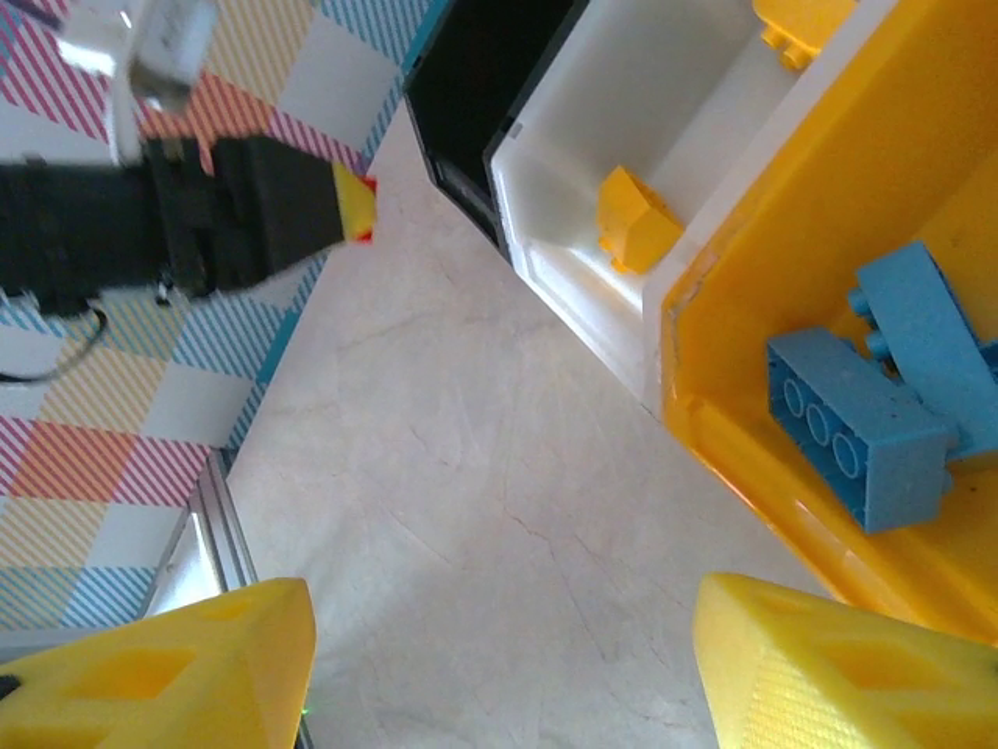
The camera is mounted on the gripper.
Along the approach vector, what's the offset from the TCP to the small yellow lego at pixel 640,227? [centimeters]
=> 20 centimeters ahead.
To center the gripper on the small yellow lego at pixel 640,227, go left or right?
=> The small yellow lego at pixel 640,227? right.
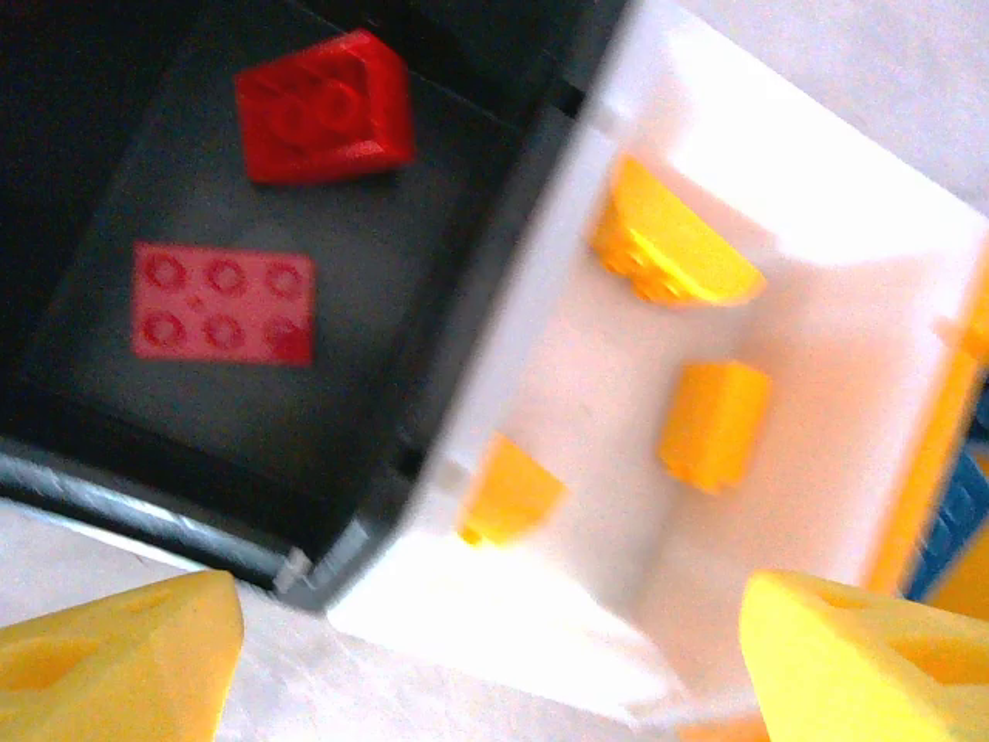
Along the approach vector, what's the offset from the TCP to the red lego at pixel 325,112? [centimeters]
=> 12 centimeters ahead.
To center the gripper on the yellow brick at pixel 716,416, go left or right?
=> The yellow brick at pixel 716,416? right.
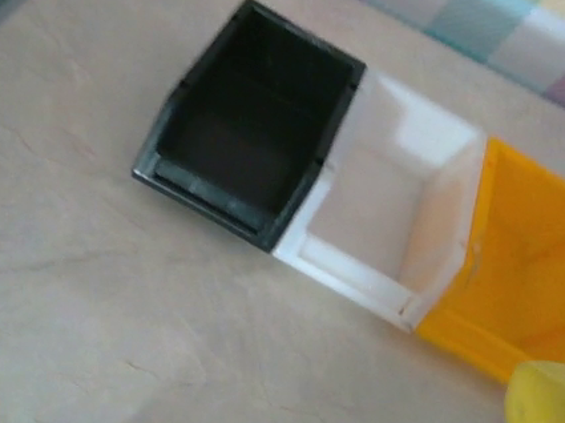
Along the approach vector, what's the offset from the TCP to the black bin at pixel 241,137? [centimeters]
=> 37 centimeters ahead.
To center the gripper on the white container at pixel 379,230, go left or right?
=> The white container at pixel 379,230? right.
